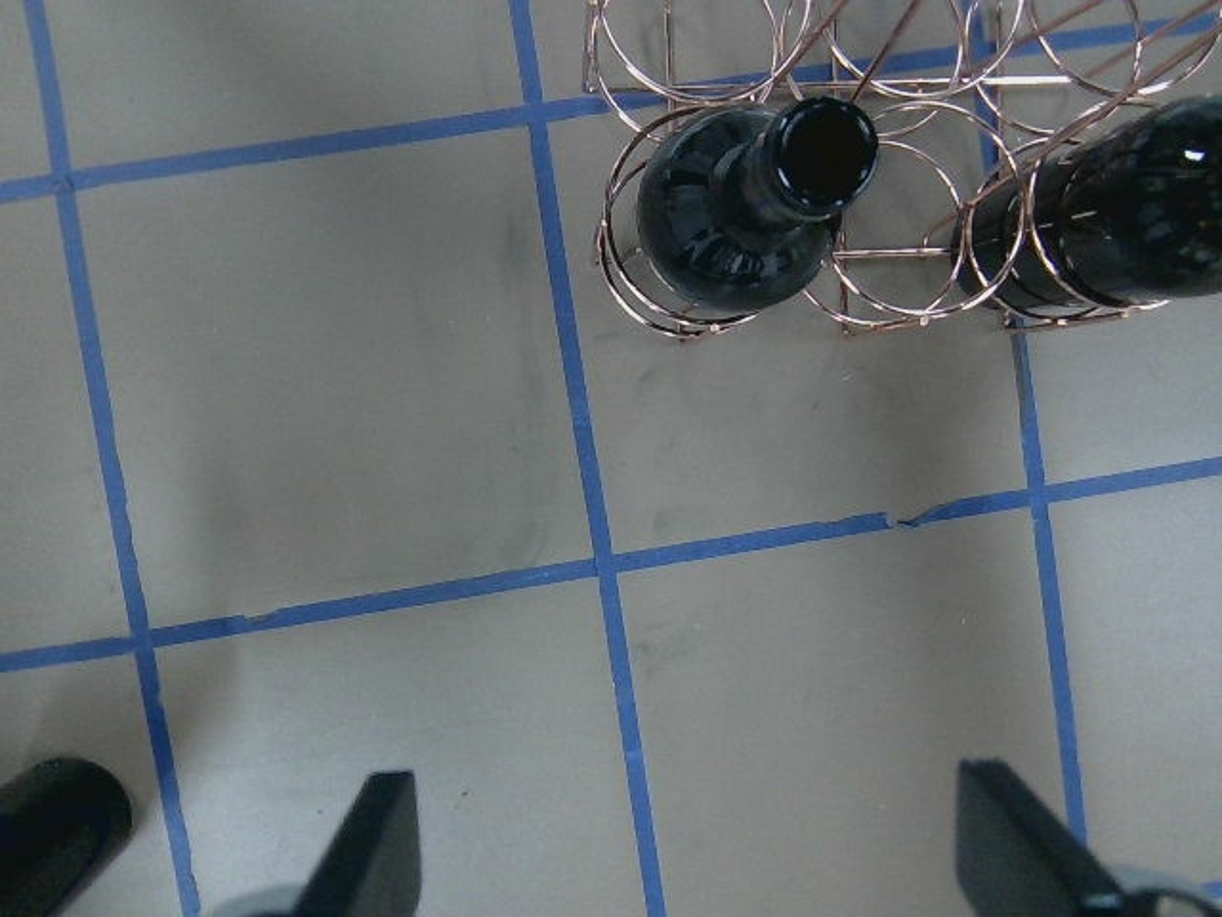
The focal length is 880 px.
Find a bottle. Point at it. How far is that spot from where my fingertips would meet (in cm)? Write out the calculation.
Where the fingertips would meet: at (682, 784), depth ≈ 16.0 cm
Bottle: at (745, 195), depth ≈ 25.0 cm
Forward = object depth - fingertip depth = 25.0 - 16.0 = 9.0 cm
Right of the fingertips ≈ 2.4 cm
Down from the fingertips ≈ -13.3 cm
Total distance = √(forward² + right² + down²) = √(9.0² + 2.4² + (-13.3)²) = 16.2 cm
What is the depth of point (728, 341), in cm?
46.6
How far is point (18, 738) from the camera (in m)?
0.460
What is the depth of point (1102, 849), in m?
0.491
